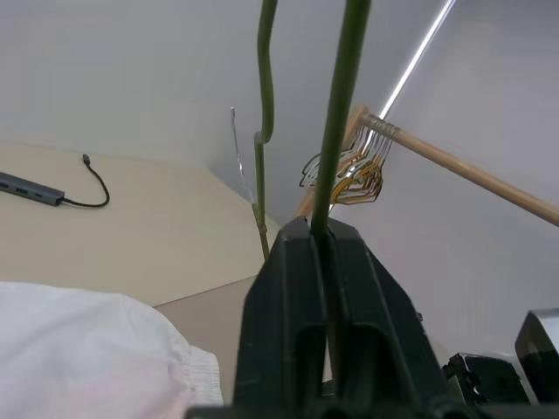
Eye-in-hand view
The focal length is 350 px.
range the shorts at <88, 345> to the spot at pixel <208, 160> = 653 millimetres.
farther from camera (the spot at pixel <58, 62> vs the shorts at <88, 345>) = The spot at pixel <58, 62>.
camera depth of the spot at pixel <71, 377> = 246 millimetres.
the spot at pixel <37, 181> depth (from camera) = 486 millimetres.
the spot at pixel <354, 170> camera distance = 706 millimetres.
more remote of the spot at pixel <392, 297> and the spot at pixel <114, 348> = The spot at pixel <114, 348>.
d(the spot at pixel <392, 297>, the spot at pixel <114, 348>) = 284 millimetres.
